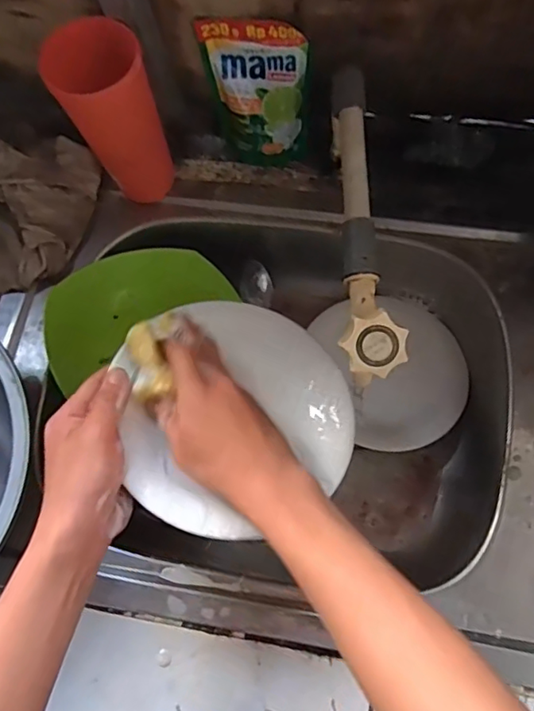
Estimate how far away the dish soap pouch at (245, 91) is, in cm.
59.7
